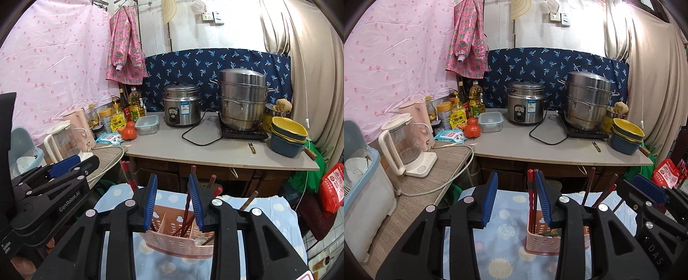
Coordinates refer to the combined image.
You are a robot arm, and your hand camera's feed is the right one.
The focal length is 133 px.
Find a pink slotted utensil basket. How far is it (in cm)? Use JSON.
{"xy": [544, 239], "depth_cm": 19.1}
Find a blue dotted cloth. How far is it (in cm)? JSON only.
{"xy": [503, 228], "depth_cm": 31.9}
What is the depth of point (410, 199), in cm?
30.1
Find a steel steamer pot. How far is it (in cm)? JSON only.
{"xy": [589, 101], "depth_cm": 59.6}
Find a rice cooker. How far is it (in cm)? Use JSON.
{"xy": [527, 105], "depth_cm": 75.3}
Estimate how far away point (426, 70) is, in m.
0.60
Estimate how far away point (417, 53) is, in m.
0.48
